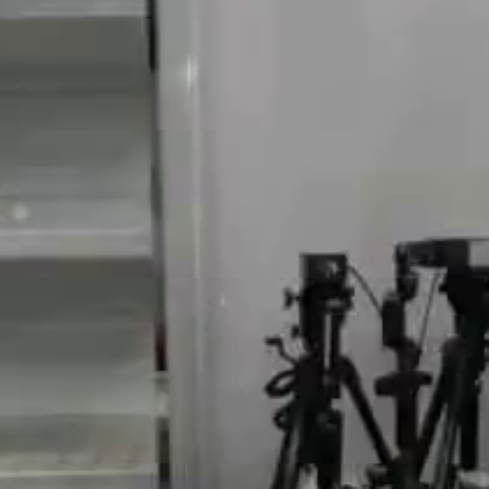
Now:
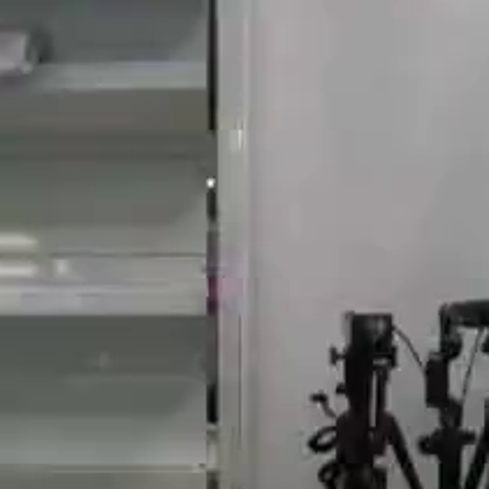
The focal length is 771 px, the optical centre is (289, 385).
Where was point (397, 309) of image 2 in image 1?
[351, 250]
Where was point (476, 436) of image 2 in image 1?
[433, 378]
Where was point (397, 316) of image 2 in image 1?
[351, 257]
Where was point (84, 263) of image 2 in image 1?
[26, 207]
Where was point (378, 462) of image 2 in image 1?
[335, 405]
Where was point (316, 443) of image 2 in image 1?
[272, 388]
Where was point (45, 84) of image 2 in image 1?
out of view
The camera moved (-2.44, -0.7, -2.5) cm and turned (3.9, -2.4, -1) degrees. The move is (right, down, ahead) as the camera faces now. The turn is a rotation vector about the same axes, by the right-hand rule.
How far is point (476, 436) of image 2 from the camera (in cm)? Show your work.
Same point in image 1: (433, 378)
Lens distortion: small
Without the rotation = (433, 378) rotated by (-3.9, 2.4, 1) degrees = (467, 434)
Shift in x = 467 - 476 = -9 px, too small to triangulate
Depth ≈ 129.4 cm
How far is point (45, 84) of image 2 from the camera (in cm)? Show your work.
Same point in image 1: out of view, so can't triangulate
Depth ≈ 120.2 cm
